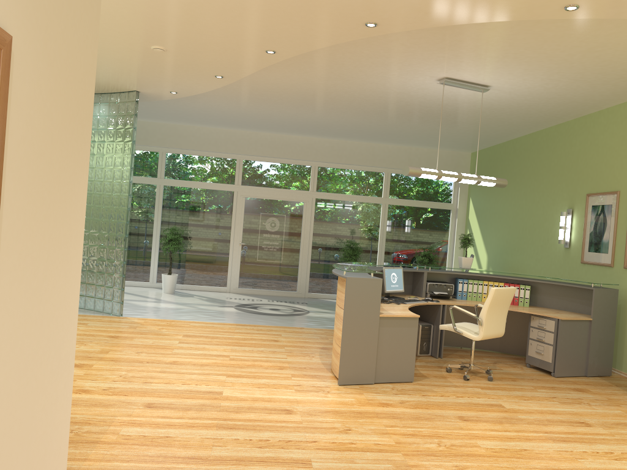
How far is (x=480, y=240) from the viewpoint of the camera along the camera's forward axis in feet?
37.1

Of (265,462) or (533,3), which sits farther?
(533,3)

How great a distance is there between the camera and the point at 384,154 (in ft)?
39.3

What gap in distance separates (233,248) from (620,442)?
28.3 feet

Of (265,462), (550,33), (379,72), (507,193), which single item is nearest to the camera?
(265,462)

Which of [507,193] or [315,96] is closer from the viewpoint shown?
[315,96]

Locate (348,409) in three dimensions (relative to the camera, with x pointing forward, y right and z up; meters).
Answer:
(4.67, 0.30, -1.50)

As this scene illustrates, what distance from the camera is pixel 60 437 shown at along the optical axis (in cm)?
283

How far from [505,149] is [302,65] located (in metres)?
5.48

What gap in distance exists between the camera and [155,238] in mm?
11595

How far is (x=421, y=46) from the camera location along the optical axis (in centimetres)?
565

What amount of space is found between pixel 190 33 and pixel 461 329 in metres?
4.24

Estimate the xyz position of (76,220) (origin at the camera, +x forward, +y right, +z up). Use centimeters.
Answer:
(281, -123, 7)

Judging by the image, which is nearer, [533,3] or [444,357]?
[533,3]

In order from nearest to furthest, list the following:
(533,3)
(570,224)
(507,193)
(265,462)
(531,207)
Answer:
(265,462)
(533,3)
(570,224)
(531,207)
(507,193)

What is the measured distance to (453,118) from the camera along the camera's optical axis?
29.1 ft

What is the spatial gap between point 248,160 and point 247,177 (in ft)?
1.27

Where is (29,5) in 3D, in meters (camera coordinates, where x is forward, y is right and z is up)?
(2.08, -1.09, 0.88)

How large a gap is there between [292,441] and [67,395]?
64.9 inches

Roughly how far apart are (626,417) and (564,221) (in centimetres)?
368

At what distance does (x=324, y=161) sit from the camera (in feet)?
38.8

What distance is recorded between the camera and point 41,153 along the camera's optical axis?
2.30 meters

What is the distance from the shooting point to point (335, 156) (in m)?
11.9
